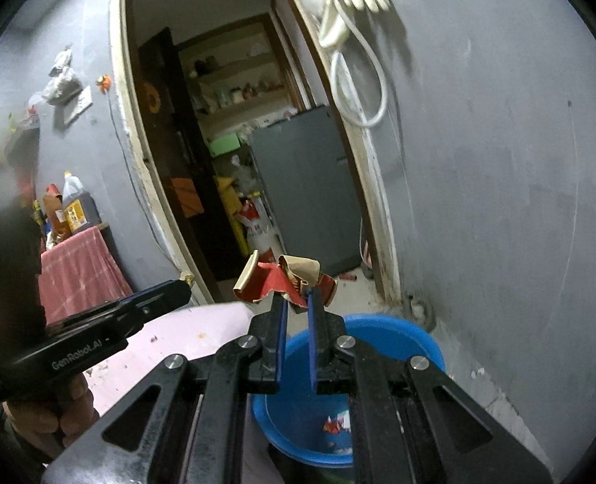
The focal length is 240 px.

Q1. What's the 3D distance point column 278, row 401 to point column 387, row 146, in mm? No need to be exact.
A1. Around 754 mm, point to point.

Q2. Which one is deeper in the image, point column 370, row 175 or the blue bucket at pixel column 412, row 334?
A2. Point column 370, row 175, I'd say.

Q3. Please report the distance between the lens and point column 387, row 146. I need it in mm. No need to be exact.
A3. Close to 696 mm.

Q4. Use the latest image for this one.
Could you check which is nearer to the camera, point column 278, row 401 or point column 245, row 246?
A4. Point column 278, row 401 is closer.

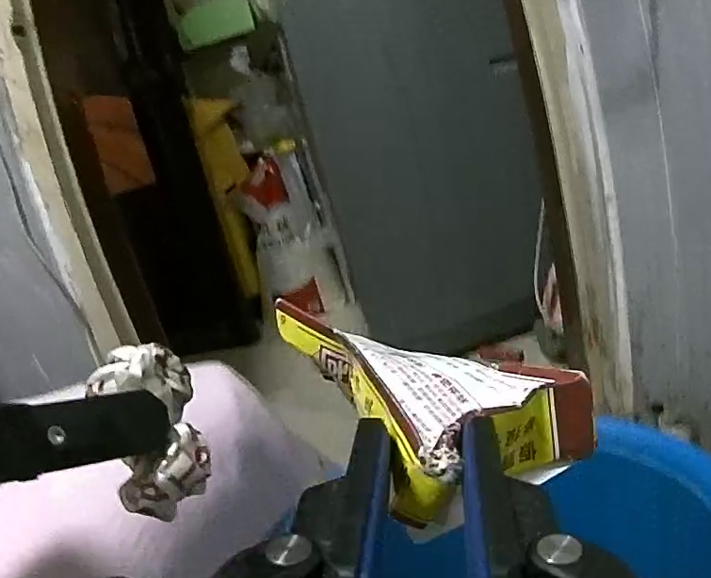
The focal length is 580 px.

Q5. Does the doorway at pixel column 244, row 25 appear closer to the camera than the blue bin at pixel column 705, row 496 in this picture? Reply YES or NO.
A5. NO

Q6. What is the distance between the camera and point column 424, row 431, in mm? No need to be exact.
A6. Close to 121 mm.

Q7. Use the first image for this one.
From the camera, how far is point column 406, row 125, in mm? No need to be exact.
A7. 595 mm or so.

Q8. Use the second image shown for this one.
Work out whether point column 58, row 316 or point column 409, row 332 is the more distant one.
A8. Point column 409, row 332 is further away.

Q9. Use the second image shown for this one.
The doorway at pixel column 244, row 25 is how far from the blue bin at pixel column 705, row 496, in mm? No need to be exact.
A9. I get 1774 mm.

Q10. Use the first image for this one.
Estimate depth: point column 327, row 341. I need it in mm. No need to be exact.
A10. 80 mm or so.

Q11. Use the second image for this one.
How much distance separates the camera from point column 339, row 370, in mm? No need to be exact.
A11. 157 mm, roughly.

